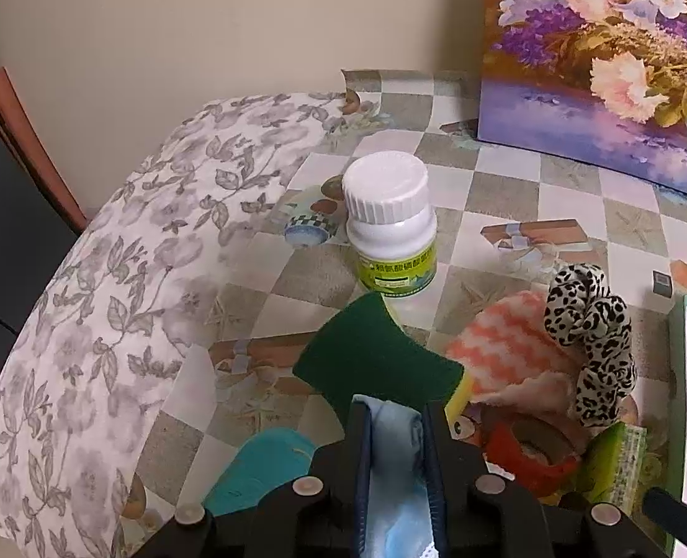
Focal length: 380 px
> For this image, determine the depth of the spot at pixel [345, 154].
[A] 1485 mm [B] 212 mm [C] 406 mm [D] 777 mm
[C] 406 mm
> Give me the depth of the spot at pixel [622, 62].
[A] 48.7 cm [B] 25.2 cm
[B] 25.2 cm
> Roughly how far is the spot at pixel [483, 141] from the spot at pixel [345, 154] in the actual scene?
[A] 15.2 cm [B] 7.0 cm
[A] 15.2 cm
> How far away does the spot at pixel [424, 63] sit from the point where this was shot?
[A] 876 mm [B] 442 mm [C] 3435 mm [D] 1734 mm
[B] 442 mm
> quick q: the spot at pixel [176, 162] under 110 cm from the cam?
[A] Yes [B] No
[A] Yes
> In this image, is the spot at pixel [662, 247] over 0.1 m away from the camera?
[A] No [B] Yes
[B] Yes
